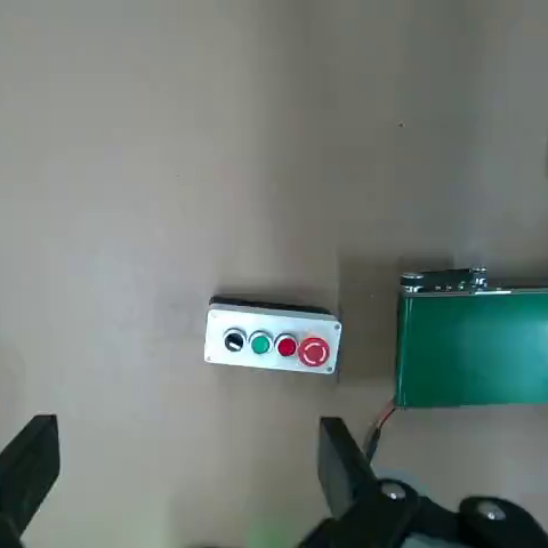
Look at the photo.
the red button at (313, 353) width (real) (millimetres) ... 37
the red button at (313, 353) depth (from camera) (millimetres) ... 549
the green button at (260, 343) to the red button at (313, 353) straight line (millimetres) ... 66
